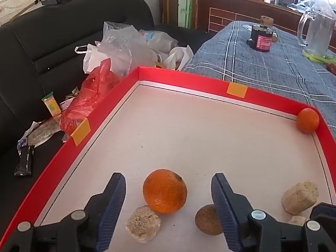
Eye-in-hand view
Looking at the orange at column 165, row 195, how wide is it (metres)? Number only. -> 0.028
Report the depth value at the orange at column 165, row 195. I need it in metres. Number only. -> 0.119
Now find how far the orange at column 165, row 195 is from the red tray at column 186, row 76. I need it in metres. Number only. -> 0.172
